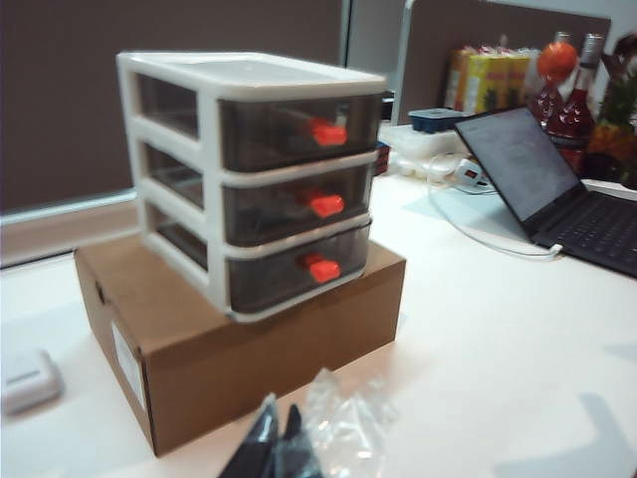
[request] Depth of the drawer seen at <269, 212> from the viewer in cm?
[reply] 28.9 cm
[request] Tell me the distance from the viewpoint to pixel <553, 53>. (in cm)
[reply] 87.3 cm
[request] Determine whether pixel <512, 370> is positioned farther from the camera than the laptop seen at <558, 189>.
[reply] no
[request] Estimate, in the real 3D scene, the distance from the laptop seen at <558, 189> to the drawer seen at <269, 212>. (in cm)
[reply] 68.3 cm
